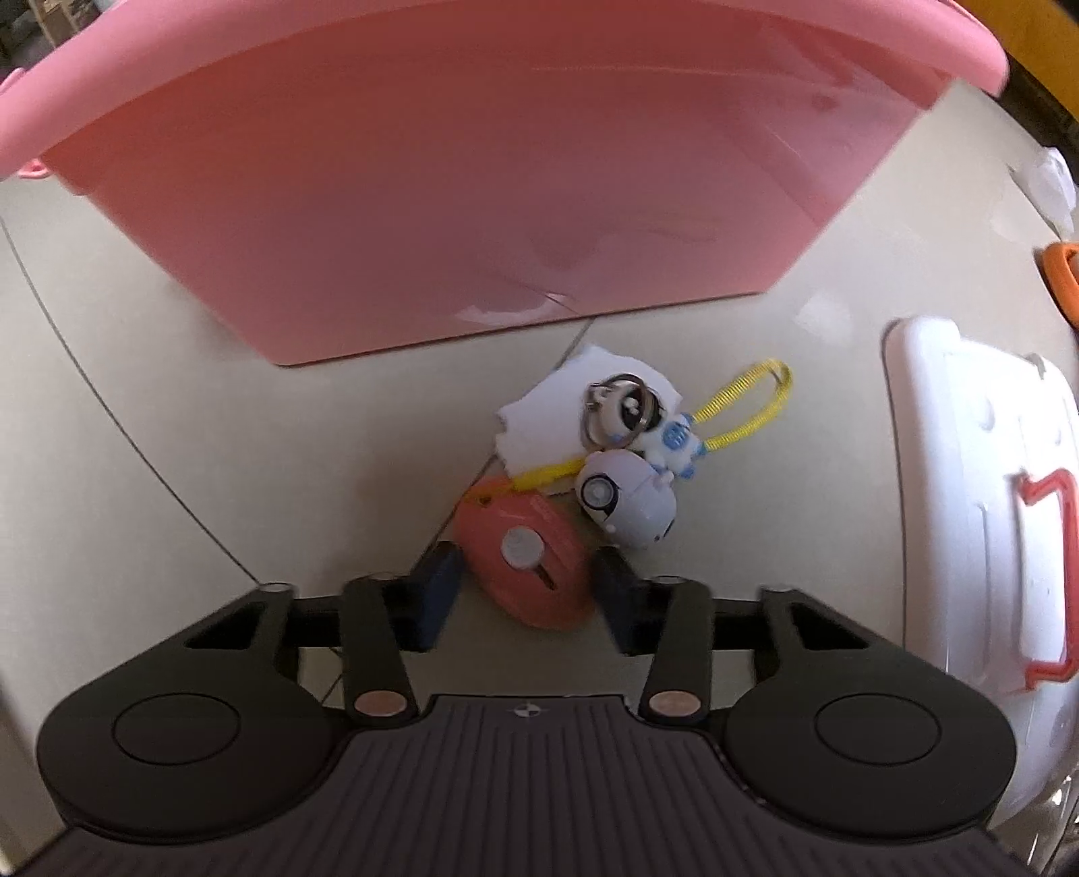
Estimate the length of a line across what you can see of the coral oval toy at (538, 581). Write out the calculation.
True size ≈ 4.9 cm
Edges: (496, 496), (562, 629)
Size in the image = √((562 − 496)² + (629 − 496)²) = 148 px
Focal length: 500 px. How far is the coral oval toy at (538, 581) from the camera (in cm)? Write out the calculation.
Distance from the camera = focal length × true size ÷ size in the image = 500 × 4.9 ÷ 148 = 16.6 cm
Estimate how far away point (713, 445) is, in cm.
19.4
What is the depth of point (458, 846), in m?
0.04
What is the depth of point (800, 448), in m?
0.20
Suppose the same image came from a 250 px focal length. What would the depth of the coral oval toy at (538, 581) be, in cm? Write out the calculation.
Distance from the camera = focal length × true size ÷ size in the image = 250 × 4.9 ÷ 148 = 8.3 cm
